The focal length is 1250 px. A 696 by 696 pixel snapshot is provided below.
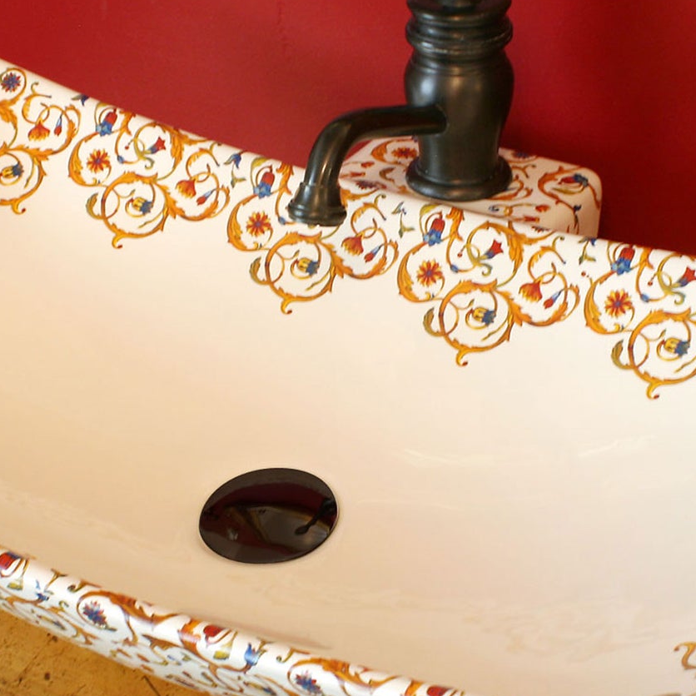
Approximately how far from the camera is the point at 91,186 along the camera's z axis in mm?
833

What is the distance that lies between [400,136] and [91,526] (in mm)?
280

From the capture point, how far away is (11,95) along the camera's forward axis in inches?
33.6

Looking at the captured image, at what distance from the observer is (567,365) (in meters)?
0.71

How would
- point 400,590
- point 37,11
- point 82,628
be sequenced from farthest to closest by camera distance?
point 37,11 > point 400,590 > point 82,628

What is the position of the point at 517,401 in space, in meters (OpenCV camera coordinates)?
(0.10, 0.03, 0.71)

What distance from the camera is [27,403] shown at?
0.76 meters

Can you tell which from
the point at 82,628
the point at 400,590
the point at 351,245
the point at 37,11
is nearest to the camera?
the point at 82,628

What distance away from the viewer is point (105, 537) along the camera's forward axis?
69cm

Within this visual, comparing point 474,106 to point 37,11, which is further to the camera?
point 37,11

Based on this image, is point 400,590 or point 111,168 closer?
point 400,590

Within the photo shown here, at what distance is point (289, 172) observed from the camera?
0.79 meters

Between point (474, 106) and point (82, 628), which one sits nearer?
point (82, 628)

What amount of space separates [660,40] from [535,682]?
0.42 m

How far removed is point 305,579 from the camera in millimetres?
669

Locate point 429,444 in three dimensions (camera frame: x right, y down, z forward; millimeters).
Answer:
(47, 56, 722)

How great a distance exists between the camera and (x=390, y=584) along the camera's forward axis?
0.66 meters

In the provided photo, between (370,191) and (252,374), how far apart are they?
0.13 m

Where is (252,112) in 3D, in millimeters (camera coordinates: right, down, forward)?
(-78, -192, 1016)

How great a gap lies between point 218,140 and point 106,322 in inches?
11.7

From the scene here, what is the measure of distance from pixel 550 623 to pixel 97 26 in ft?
2.20

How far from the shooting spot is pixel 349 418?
29.4 inches

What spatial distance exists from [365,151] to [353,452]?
0.24 metres
